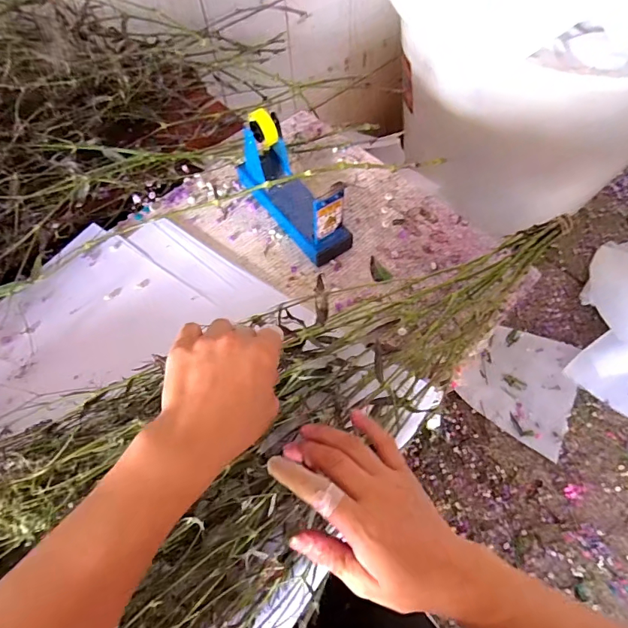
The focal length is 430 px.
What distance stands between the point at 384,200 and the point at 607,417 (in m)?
0.90

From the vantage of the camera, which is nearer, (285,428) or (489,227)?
(285,428)

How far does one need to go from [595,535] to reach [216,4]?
1.41m

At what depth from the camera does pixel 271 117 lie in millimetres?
578

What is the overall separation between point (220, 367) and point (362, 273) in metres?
0.32

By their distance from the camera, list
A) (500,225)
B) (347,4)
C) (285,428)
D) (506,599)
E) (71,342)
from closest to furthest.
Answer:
(506,599), (285,428), (71,342), (347,4), (500,225)

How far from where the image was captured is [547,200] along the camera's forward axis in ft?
3.93

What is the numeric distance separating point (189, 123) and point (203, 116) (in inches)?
1.20

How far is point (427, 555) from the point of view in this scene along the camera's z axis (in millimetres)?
306

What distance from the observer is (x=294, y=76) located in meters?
1.13

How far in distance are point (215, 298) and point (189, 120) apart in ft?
1.10

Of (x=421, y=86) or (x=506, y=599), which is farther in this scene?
(x=421, y=86)

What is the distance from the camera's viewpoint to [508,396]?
112.7cm

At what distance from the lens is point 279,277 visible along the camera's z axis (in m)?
0.59

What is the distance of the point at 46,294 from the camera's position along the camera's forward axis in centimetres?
57.2

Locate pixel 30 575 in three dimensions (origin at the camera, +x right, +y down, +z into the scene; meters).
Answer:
(-0.146, 0.135, 0.224)

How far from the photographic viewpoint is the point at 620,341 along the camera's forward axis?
1.12 m

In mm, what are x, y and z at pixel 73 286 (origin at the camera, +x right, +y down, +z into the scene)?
(-321, -37, 579)

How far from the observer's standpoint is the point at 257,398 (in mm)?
311

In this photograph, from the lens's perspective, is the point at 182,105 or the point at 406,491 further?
the point at 182,105

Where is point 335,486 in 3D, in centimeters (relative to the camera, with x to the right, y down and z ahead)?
(1.6, 12.7, 32.1)

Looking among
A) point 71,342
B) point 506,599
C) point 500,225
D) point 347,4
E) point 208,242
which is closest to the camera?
point 506,599

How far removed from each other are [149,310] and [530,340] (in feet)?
3.44
